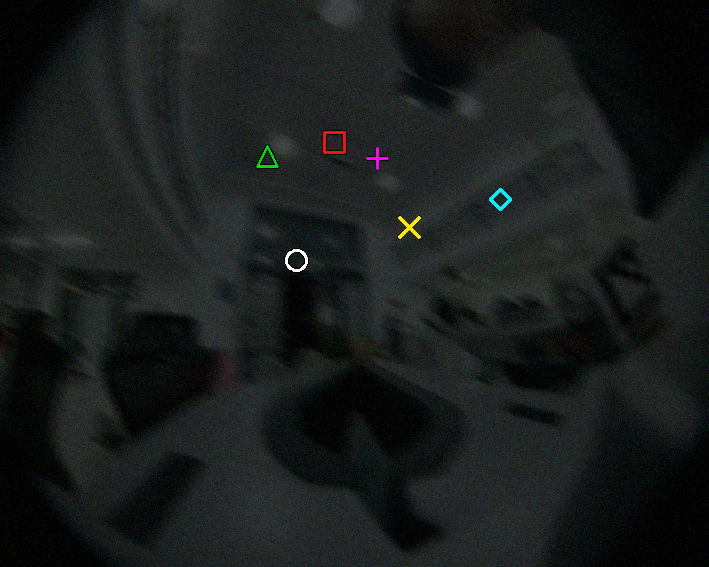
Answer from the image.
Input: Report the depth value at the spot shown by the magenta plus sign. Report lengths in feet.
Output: 15.3
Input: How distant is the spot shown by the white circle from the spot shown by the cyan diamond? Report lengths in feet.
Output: 18.7
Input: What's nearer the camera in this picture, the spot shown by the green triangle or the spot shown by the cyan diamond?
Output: spot shown by the cyan diamond
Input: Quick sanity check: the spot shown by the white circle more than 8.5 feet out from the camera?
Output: yes
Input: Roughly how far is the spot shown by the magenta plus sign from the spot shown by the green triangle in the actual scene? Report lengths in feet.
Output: 11.0
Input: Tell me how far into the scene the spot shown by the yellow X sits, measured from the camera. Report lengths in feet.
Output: 19.0
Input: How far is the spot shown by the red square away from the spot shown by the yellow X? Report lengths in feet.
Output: 12.2
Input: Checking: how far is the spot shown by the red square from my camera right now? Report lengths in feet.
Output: 11.5
